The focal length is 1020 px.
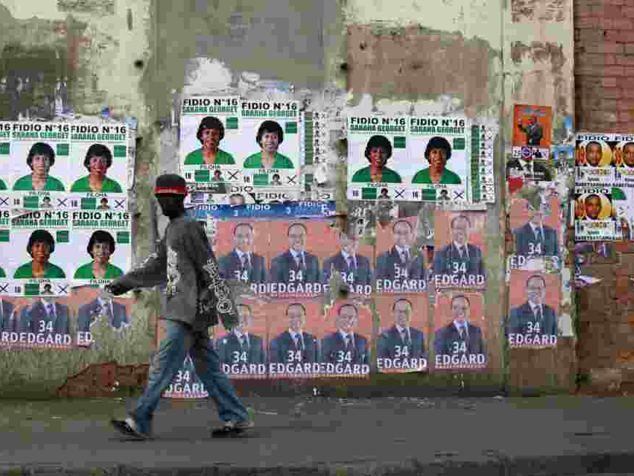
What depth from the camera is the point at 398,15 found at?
29.2ft

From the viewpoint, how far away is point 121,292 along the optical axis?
6.84 metres

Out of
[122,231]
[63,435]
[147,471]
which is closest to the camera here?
[147,471]

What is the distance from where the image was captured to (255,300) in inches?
342

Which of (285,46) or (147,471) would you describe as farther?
(285,46)

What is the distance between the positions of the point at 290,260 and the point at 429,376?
1.57 meters

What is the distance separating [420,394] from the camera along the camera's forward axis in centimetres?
882

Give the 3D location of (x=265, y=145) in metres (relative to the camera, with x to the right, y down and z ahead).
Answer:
(-0.44, -0.79, 8.71)

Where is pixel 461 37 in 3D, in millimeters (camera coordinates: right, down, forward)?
(1267, -1757, 8967)

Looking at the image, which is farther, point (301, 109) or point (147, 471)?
point (301, 109)

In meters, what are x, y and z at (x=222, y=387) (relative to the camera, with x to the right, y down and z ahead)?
(-0.63, 1.00, 6.86)

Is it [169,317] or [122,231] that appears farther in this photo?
[122,231]

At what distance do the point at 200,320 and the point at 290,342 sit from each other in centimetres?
200

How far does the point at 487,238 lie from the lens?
8952 millimetres

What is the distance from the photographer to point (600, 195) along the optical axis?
914 centimetres

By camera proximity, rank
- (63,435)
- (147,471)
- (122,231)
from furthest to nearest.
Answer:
(122,231) > (63,435) > (147,471)

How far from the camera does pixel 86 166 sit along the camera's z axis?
856cm

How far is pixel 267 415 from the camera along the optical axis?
7.97m

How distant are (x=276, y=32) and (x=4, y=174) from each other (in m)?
2.59

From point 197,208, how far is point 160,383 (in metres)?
2.33

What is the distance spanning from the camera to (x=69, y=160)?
856 cm

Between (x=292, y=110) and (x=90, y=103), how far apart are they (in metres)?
1.70

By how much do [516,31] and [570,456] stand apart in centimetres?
414
